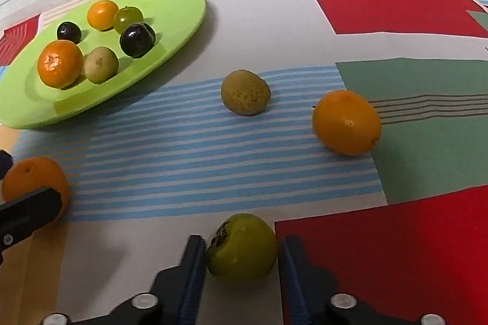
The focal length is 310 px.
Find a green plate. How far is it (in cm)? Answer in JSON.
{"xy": [169, 29], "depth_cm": 22.8}
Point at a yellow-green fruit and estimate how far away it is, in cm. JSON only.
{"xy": [242, 252], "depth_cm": 10.5}
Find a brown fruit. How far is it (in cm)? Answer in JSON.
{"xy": [244, 92], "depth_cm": 16.1}
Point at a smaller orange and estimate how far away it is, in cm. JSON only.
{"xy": [346, 129], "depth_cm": 13.6}
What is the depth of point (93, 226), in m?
0.15
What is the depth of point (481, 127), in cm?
15.0
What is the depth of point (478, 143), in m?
0.14
